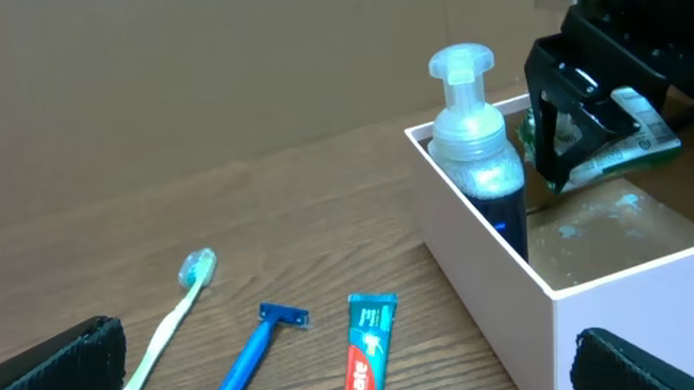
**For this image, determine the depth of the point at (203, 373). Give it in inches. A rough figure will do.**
about 13 inches

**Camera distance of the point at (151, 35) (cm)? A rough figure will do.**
about 52 centimetres

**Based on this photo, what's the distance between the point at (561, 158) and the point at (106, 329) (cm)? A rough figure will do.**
about 26 centimetres

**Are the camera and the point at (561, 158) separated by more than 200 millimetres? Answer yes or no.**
yes

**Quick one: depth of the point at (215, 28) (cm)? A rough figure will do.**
about 53 centimetres

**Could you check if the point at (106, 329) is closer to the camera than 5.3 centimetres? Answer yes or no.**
no

